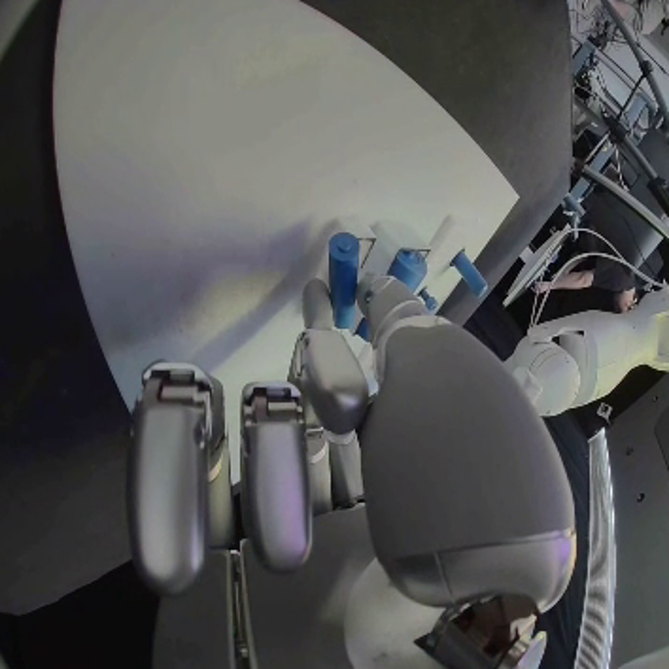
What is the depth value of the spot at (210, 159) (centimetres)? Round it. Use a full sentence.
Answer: The camera is separated from the spot at (210, 159) by 7 centimetres.
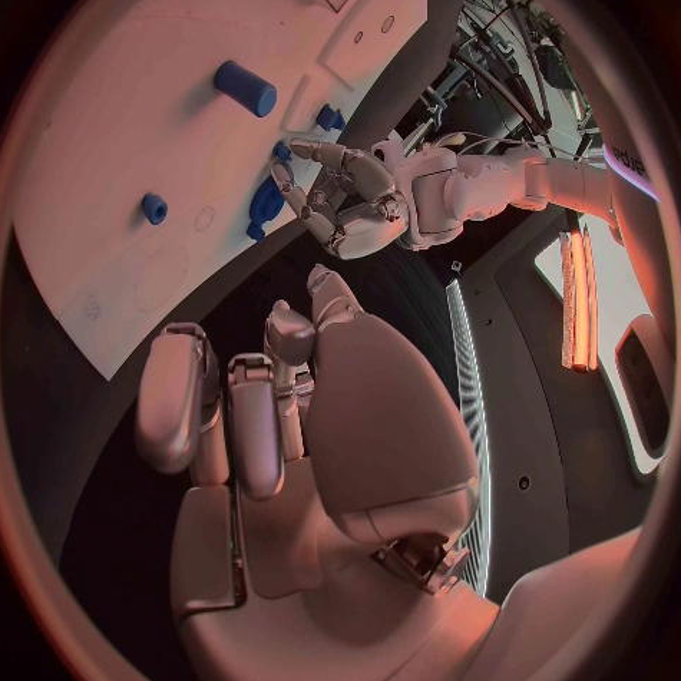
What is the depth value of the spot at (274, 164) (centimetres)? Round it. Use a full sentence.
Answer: The camera is separated from the spot at (274, 164) by 18 centimetres.
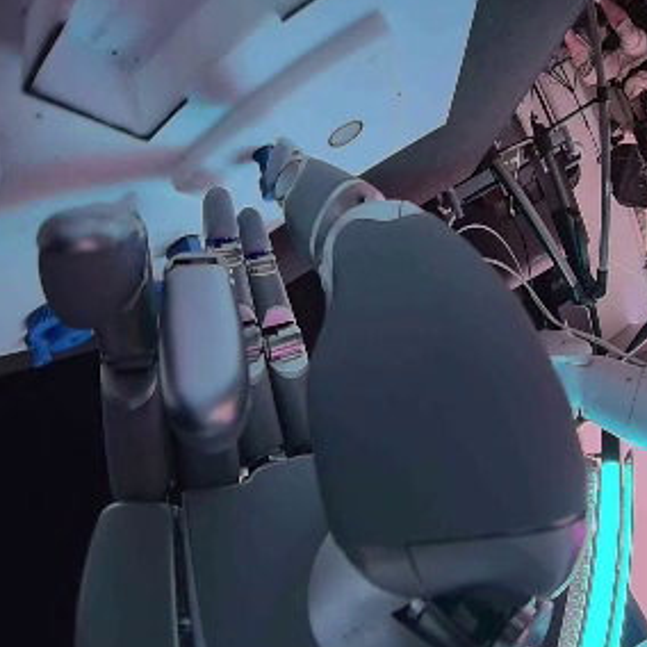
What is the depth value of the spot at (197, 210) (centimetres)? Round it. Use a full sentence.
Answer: The camera is separated from the spot at (197, 210) by 17 centimetres.
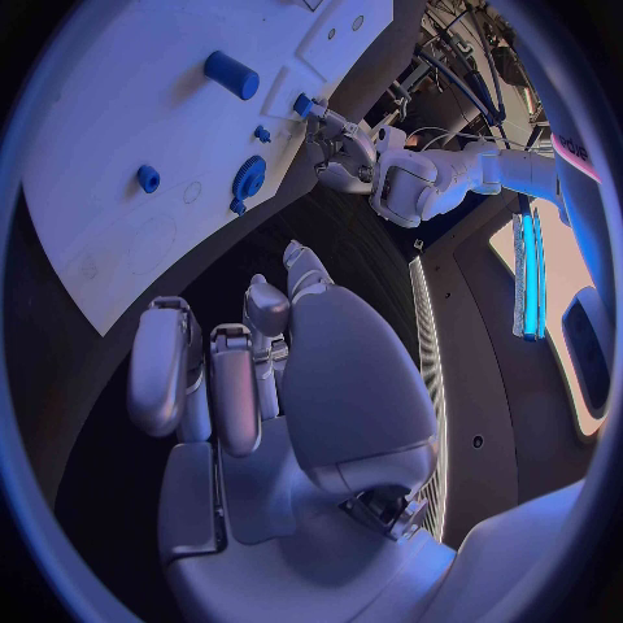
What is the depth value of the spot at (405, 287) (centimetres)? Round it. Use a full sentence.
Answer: The camera is separated from the spot at (405, 287) by 246 centimetres.
